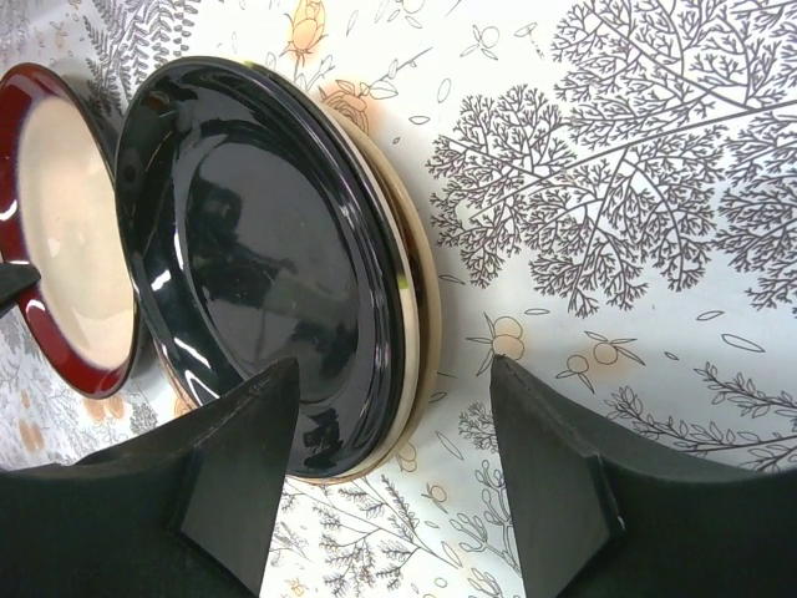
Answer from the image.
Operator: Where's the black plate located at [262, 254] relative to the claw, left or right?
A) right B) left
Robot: B
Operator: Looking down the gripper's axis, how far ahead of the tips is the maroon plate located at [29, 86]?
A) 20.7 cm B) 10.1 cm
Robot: A
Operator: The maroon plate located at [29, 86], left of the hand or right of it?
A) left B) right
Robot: A
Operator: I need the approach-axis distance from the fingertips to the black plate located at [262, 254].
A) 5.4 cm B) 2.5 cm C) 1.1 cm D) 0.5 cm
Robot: A
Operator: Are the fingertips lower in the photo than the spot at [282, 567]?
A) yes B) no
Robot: B
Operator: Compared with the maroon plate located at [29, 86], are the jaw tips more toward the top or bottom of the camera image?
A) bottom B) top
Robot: A
